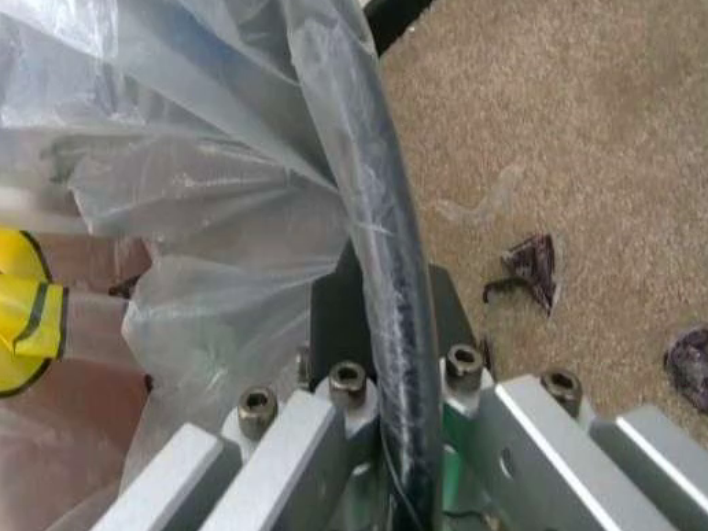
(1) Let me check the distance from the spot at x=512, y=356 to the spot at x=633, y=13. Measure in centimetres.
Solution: 22.4
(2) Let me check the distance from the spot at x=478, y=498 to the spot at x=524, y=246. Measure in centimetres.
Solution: 30.4
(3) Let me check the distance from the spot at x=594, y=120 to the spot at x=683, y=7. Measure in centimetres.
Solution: 8.2
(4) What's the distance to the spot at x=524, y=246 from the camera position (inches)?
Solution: 14.7
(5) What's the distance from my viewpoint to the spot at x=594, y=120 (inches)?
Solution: 14.3
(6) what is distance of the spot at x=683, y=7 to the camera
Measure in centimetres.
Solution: 34.6
